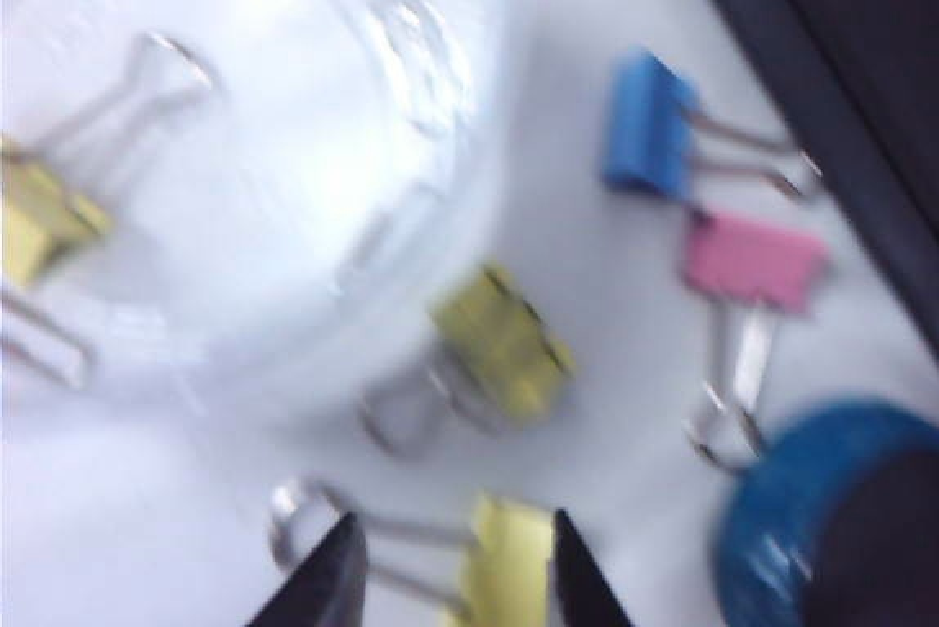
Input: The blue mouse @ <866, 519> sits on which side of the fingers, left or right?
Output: right
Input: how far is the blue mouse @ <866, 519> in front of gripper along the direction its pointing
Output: 0.018 m
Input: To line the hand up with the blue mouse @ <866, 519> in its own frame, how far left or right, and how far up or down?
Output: 0.062 m to the right, then 0.021 m down
